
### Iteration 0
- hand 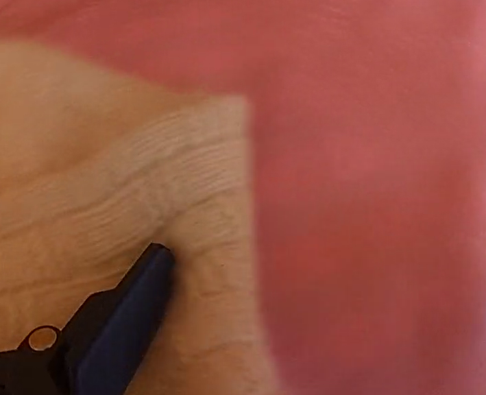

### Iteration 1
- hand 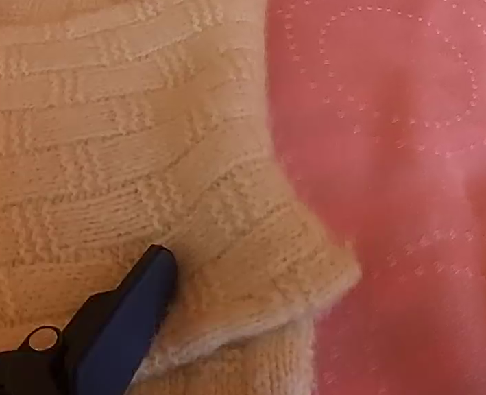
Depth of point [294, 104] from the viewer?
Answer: 16.6 cm.
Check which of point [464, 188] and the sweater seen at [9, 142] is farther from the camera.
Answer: Point [464, 188].
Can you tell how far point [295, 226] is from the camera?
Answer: 11.2 cm.
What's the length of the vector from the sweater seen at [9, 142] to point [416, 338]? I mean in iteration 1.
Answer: 14.4 cm.
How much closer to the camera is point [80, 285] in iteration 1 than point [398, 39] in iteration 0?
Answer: 4.1 cm.
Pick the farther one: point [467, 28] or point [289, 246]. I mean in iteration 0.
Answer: Point [467, 28].
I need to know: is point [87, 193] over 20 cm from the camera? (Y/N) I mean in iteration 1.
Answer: N.
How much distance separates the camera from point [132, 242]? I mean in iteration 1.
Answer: 11.9 cm.
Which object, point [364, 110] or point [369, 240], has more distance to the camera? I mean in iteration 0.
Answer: Point [364, 110].
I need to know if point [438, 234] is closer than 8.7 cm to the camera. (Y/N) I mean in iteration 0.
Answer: N.
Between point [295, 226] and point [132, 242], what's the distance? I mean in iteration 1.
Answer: 4.7 cm.
